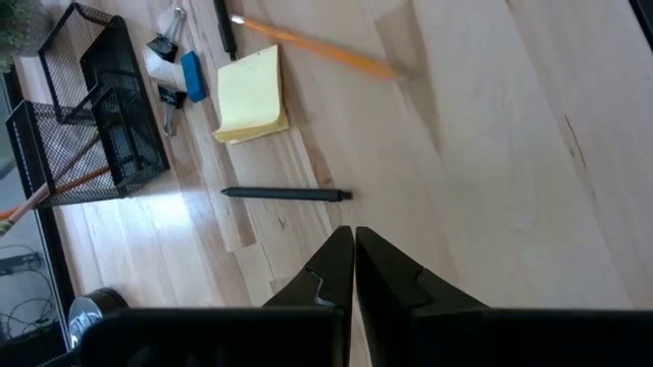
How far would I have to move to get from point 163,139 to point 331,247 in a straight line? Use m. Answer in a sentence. The distance separating point 163,139 and point 331,247 is roughly 0.364m.
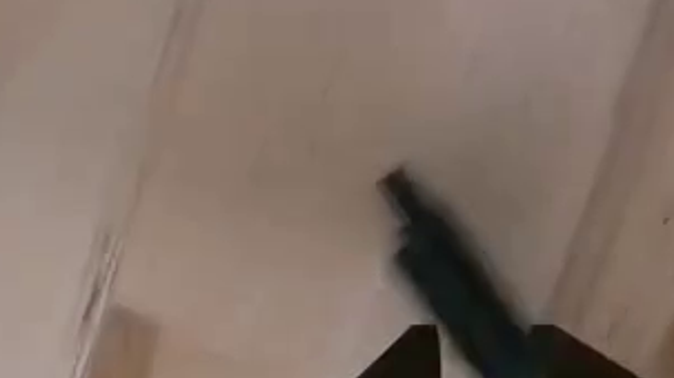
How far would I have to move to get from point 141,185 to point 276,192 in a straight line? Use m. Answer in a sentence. The distance separating point 141,185 and point 276,192 is roughly 0.028m.
